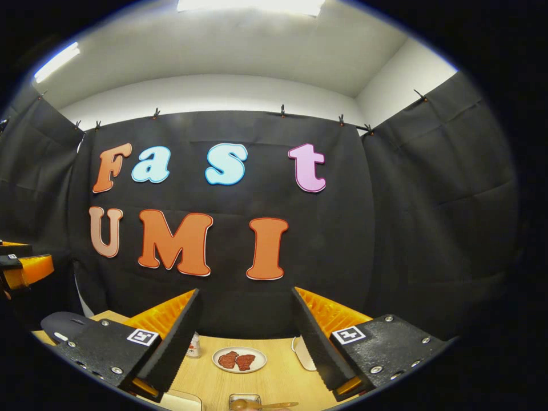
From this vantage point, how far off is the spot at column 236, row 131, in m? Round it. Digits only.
0.89
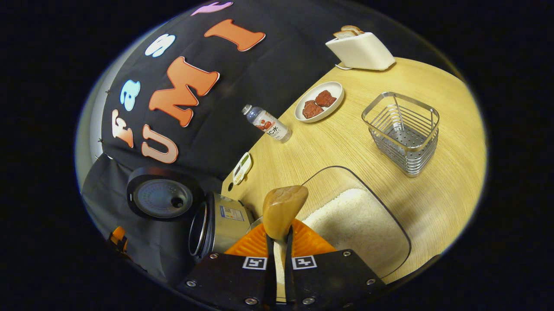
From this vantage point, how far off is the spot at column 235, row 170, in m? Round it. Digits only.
0.74
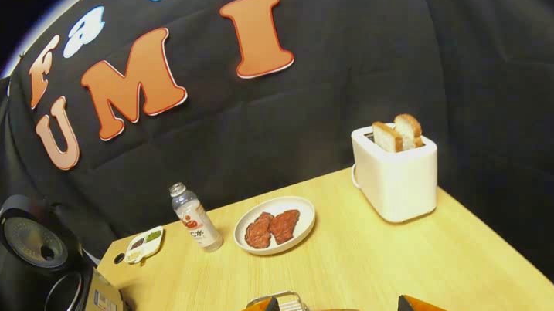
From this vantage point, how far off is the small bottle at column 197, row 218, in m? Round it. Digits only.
0.53
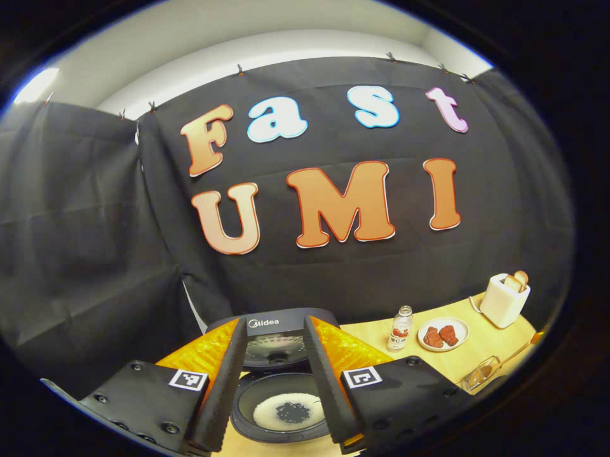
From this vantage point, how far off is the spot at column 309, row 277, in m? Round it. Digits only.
0.80
